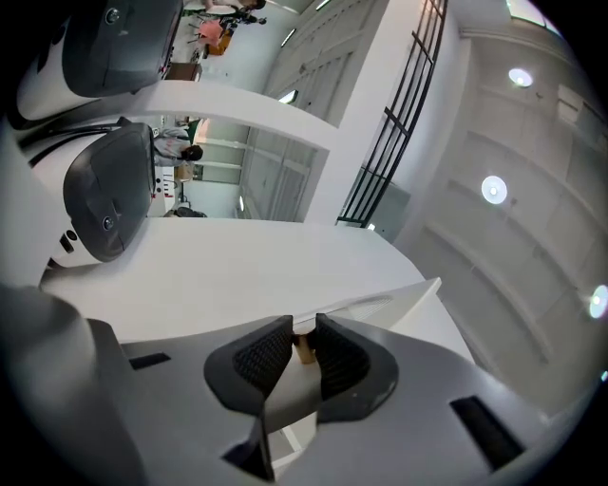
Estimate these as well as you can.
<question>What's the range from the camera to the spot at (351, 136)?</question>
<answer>113.3 cm</answer>
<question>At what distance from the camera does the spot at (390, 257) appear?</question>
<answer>162.4 cm</answer>
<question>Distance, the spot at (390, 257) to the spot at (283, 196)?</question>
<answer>188.1 cm</answer>
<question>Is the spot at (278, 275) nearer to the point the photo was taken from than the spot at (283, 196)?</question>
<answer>yes</answer>
